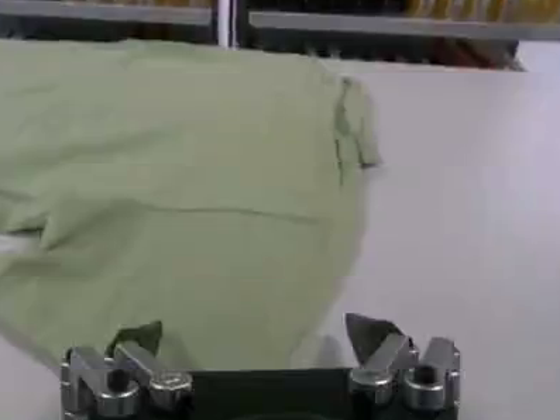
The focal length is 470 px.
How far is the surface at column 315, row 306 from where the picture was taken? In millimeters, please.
about 254 millimeters
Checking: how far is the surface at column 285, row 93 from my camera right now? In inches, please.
about 21.1 inches
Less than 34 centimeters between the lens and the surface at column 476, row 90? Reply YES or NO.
NO
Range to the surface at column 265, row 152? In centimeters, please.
about 40.5 centimeters
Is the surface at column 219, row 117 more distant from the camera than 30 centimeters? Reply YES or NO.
YES
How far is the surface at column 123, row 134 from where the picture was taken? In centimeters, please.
about 41.1 centimeters
